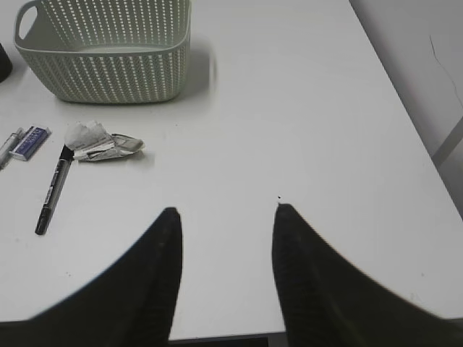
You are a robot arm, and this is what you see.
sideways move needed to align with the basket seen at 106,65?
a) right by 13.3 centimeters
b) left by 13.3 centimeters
b)
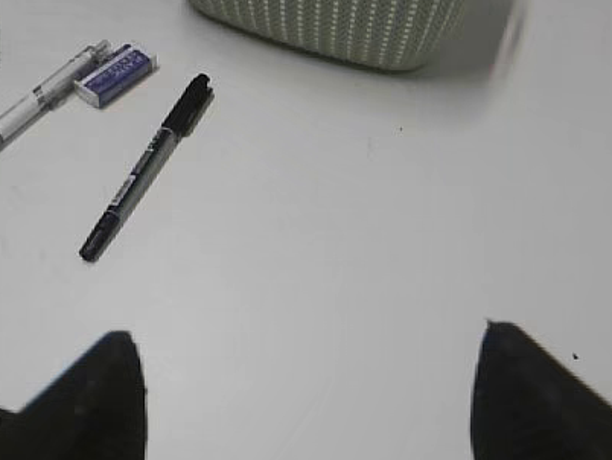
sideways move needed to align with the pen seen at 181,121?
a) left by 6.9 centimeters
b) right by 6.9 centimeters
a)
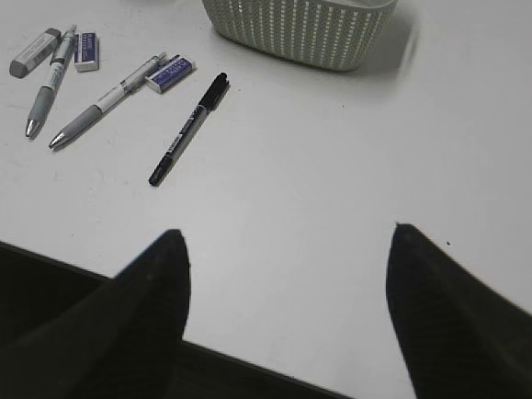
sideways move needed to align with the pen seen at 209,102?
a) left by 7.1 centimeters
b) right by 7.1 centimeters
a)
